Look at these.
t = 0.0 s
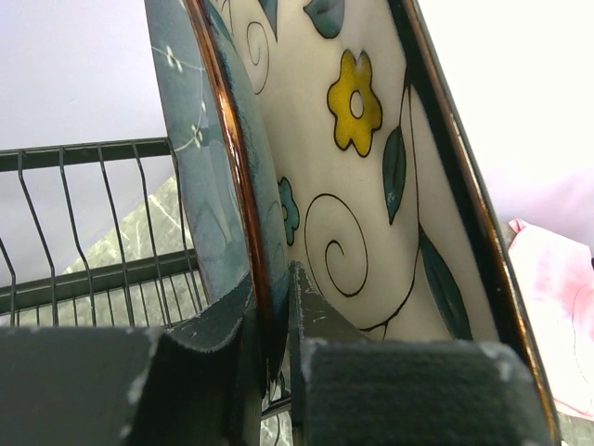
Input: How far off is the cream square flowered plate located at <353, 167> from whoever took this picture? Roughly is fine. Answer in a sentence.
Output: I'd estimate 13cm.
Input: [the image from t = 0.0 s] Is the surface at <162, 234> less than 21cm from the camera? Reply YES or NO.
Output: NO
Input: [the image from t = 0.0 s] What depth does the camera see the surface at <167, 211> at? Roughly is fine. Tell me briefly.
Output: 53cm, roughly.
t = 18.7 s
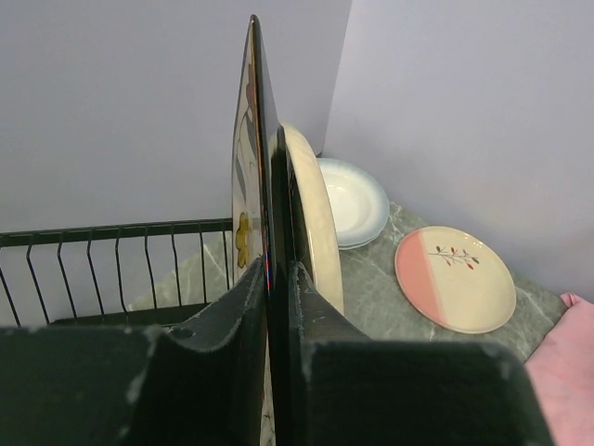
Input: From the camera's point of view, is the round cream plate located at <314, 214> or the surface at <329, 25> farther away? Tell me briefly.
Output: The surface at <329, 25>.
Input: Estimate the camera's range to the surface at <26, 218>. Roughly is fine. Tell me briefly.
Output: 35cm from the camera.
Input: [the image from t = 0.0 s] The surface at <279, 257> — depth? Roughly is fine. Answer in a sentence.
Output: It's roughly 12cm from the lens.
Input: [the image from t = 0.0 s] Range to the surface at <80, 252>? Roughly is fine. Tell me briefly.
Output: Looks like 44cm.
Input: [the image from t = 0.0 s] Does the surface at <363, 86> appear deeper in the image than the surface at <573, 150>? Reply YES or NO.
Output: NO
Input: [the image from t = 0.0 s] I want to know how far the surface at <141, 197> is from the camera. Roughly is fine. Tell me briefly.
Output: Roughly 53cm.
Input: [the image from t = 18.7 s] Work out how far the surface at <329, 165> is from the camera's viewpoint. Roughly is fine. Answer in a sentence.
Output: That's 71cm.
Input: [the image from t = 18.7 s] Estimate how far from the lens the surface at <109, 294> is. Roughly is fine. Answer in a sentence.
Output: I'd estimate 51cm.
